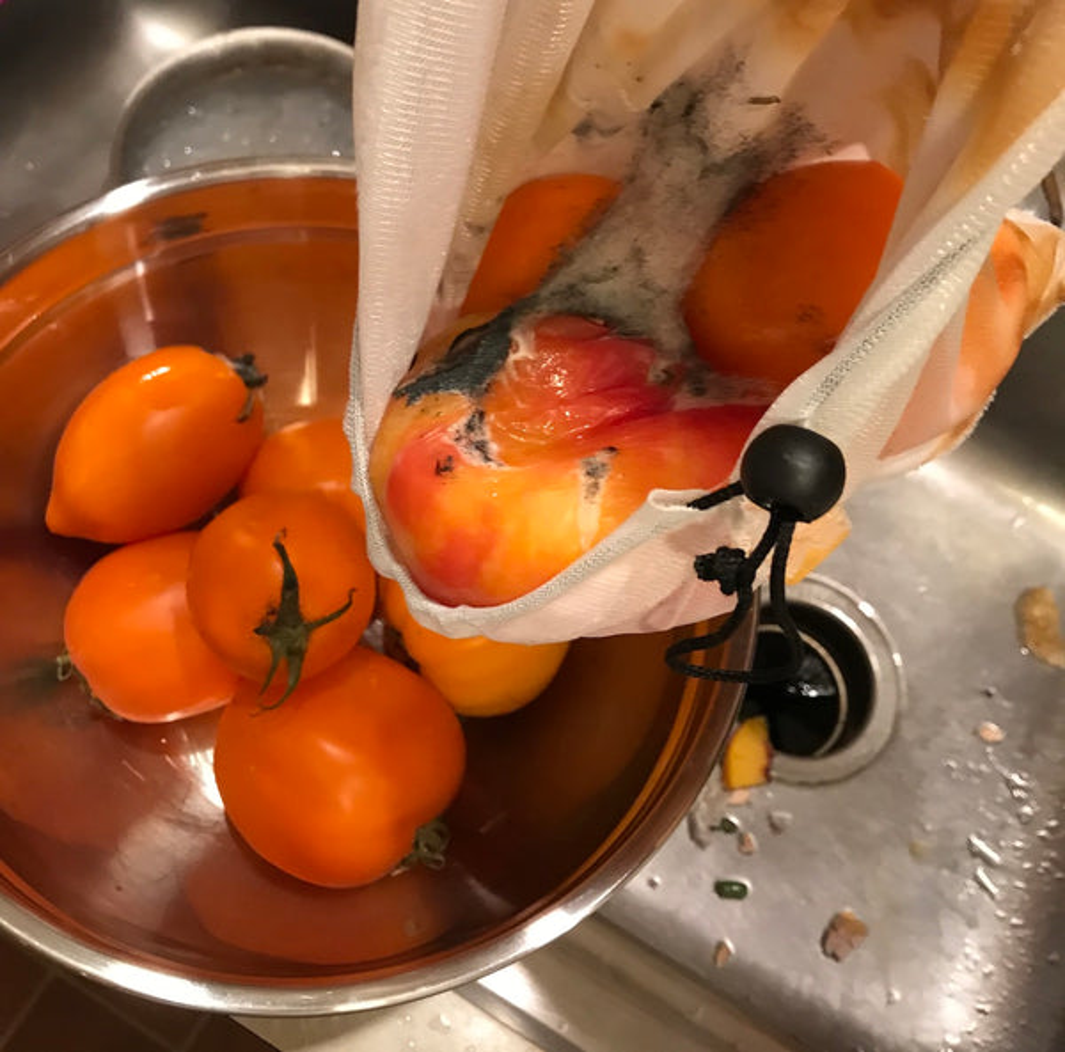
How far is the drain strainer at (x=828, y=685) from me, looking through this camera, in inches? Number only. 32.9
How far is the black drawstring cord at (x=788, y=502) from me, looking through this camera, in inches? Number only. 16.4
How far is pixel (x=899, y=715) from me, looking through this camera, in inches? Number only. 32.5
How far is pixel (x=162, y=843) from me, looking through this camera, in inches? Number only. 24.9
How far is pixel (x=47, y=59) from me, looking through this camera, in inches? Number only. 35.2
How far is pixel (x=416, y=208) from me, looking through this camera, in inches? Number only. 18.9
